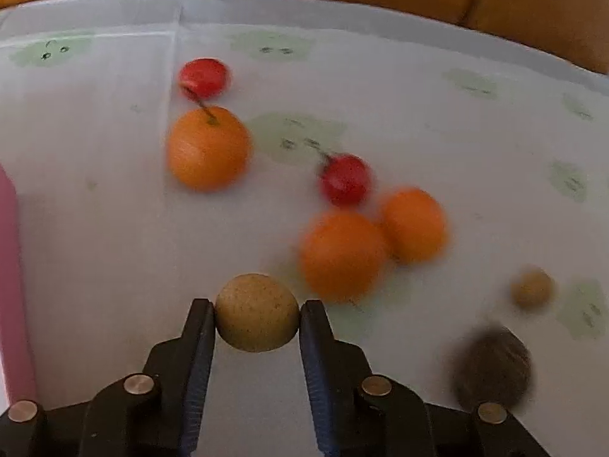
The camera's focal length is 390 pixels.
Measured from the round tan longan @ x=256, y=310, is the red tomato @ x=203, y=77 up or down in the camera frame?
up
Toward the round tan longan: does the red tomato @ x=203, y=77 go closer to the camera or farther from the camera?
closer
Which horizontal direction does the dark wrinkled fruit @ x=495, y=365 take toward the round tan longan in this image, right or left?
left
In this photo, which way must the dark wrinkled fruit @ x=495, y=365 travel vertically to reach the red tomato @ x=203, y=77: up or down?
up
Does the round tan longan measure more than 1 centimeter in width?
yes
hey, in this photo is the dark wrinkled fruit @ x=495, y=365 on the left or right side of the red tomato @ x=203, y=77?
right
